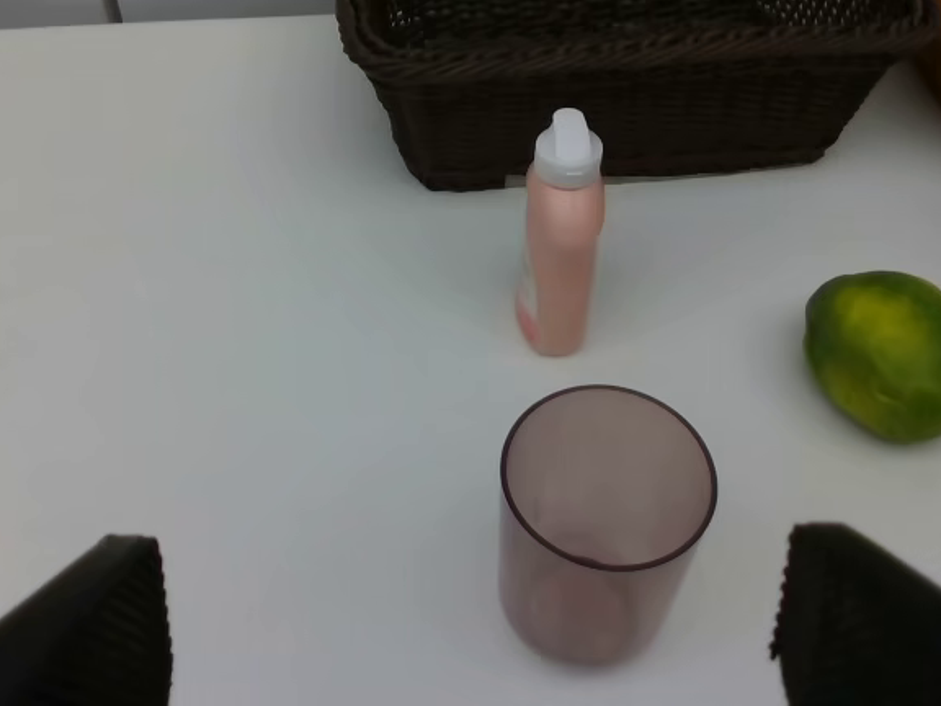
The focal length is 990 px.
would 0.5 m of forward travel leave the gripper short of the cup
no
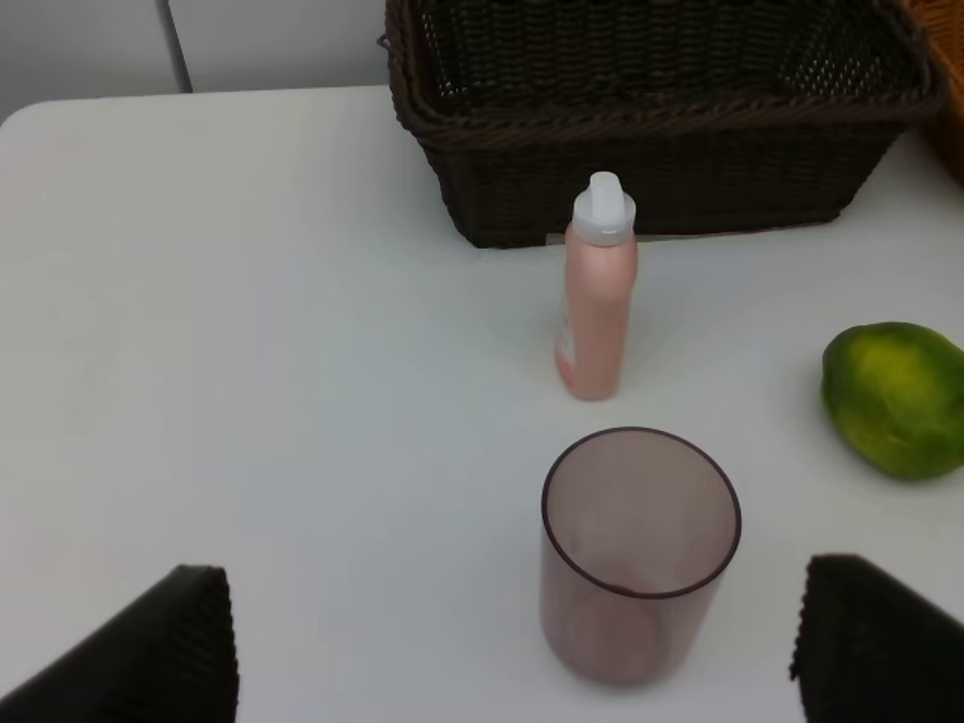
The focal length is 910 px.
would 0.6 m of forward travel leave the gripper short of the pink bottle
no
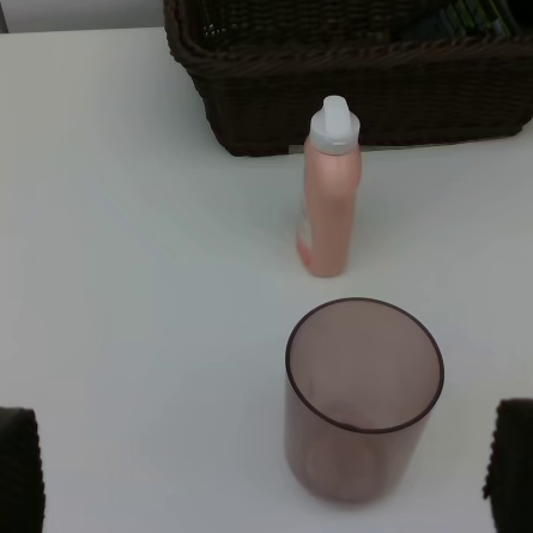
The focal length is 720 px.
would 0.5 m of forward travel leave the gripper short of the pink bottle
no
